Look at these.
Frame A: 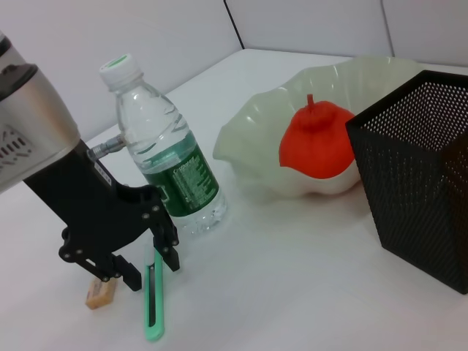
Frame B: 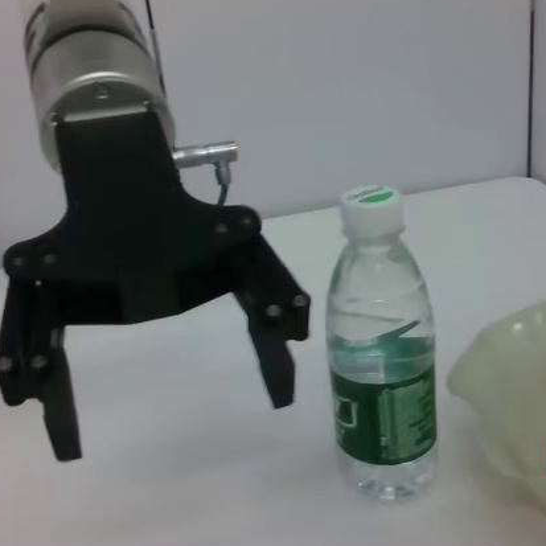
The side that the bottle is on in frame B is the right.
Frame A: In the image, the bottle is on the left.
